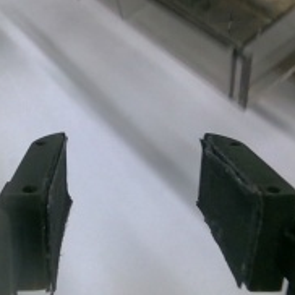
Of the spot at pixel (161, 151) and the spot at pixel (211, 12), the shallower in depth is the spot at pixel (161, 151).
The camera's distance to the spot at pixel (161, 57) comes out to 24.9 cm.
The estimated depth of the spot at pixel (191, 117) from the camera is 22.0 cm.
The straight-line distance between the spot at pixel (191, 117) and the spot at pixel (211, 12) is 7.9 cm.
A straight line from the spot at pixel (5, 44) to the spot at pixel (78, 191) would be 15.6 cm long.
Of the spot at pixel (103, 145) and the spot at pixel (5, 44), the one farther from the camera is the spot at pixel (5, 44).
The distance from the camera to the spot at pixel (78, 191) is 20.3 cm.
